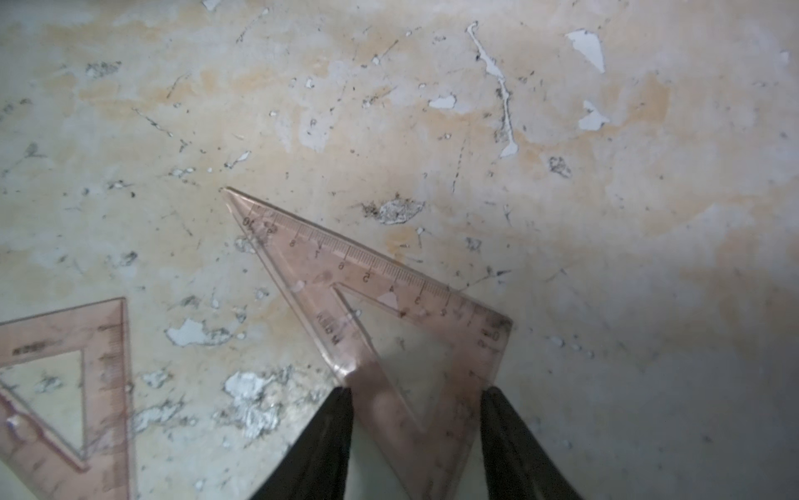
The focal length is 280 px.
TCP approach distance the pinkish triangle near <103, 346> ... 0.4 inches
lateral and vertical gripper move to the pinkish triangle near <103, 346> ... left 4.4 inches; up 0.5 inches
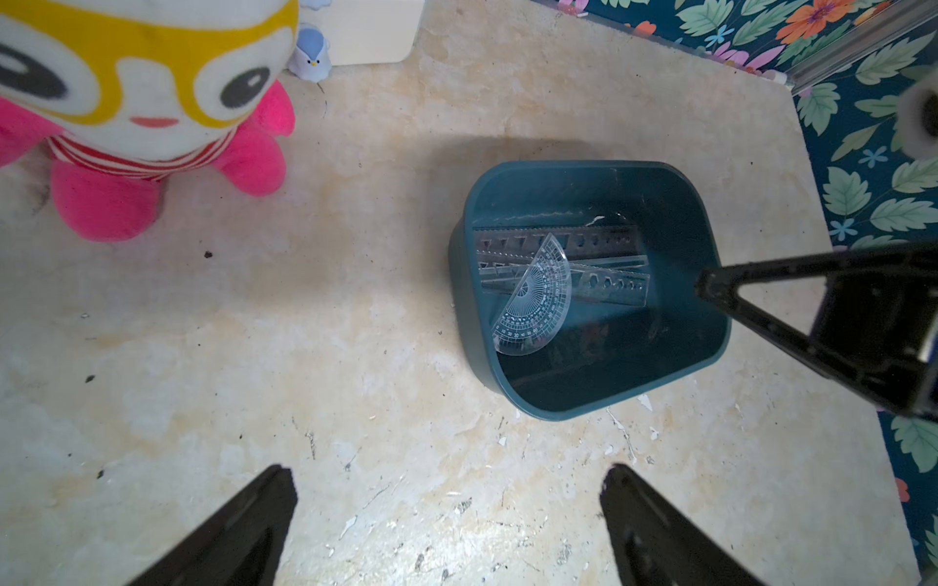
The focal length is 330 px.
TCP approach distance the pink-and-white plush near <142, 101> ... 2.2 inches
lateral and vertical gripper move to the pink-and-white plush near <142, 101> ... left 3.9 inches; up 3.6 inches
